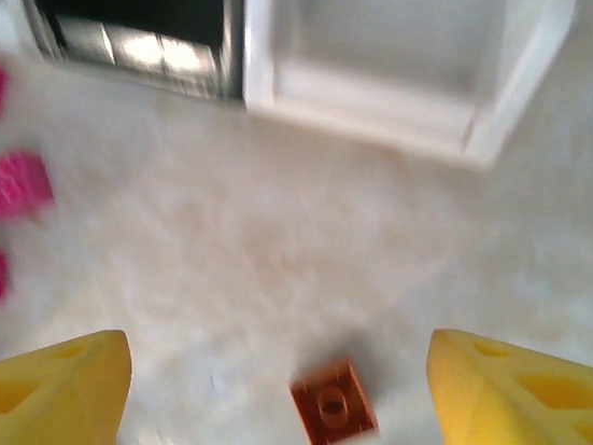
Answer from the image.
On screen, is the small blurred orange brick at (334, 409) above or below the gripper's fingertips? In the image, the small blurred orange brick at (334, 409) is below the gripper's fingertips.
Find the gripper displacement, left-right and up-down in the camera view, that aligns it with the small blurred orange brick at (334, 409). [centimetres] Translate 2.6 centimeters to the right and 10.2 centimeters down.
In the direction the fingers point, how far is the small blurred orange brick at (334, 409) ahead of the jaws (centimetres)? 6.1 centimeters ahead.
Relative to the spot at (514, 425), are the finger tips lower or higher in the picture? In the picture, the finger tips appear higher than the spot at (514, 425).
